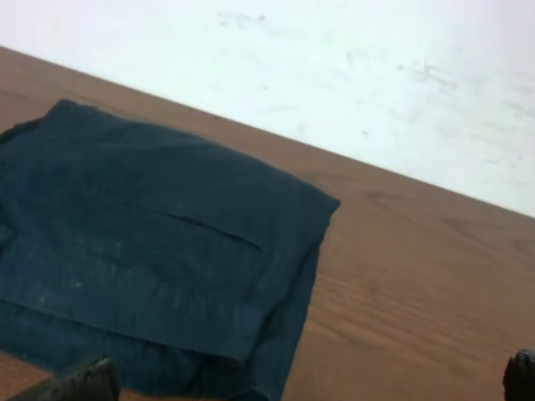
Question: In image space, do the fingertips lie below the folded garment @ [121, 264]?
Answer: Yes.

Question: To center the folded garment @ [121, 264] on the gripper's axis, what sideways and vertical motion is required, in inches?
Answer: It's 4.8 in to the left and 2.5 in down.

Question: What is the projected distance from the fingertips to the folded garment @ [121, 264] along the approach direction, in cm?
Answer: It's 15.4 cm.

